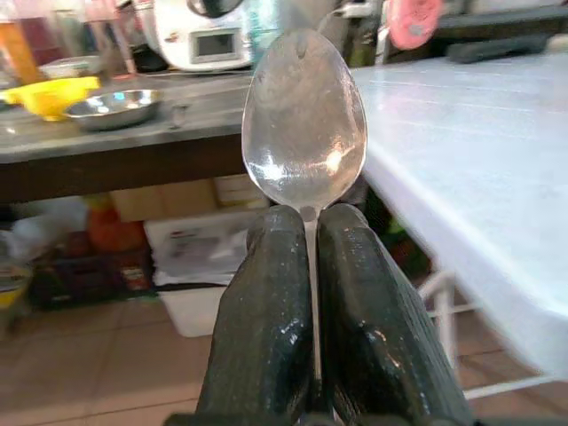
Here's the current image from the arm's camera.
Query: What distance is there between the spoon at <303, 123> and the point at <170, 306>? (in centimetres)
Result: approximately 99.3 centimetres
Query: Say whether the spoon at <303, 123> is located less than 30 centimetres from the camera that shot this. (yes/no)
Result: yes
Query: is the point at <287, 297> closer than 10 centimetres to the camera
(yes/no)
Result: yes
